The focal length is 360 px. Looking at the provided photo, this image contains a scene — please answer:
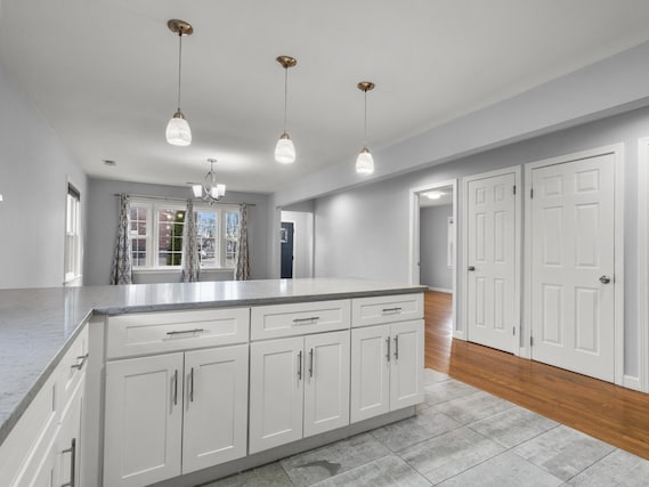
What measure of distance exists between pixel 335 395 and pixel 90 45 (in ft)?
8.80

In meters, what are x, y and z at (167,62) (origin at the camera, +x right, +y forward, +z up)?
(-1.11, 2.59, 1.28)

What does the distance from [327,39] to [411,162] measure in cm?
210

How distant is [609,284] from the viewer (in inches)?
119

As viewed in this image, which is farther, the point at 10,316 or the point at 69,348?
the point at 10,316

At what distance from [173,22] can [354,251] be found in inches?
204

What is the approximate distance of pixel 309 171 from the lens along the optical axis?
20.2 feet

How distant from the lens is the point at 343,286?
92.7 inches

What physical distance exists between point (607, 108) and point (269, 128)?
3.00 metres

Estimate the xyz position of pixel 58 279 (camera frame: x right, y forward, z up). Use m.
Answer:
(-3.07, 4.29, -0.42)

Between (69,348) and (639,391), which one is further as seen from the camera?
(639,391)

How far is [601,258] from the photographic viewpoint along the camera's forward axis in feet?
10.1

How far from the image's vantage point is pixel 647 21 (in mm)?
1973

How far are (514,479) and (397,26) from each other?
2.53 meters

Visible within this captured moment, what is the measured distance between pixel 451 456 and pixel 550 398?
1266 mm

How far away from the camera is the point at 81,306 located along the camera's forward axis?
1.60m

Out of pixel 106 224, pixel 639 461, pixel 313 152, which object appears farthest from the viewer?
pixel 106 224

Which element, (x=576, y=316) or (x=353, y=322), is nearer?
(x=353, y=322)

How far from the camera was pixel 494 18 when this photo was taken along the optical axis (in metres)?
2.01

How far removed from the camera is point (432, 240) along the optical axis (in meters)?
9.96

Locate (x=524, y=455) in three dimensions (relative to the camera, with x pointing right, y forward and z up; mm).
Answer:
(1104, 1950, -1172)

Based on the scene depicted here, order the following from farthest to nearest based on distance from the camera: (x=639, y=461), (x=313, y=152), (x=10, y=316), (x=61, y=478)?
(x=313, y=152) → (x=639, y=461) → (x=10, y=316) → (x=61, y=478)

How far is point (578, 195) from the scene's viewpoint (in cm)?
324
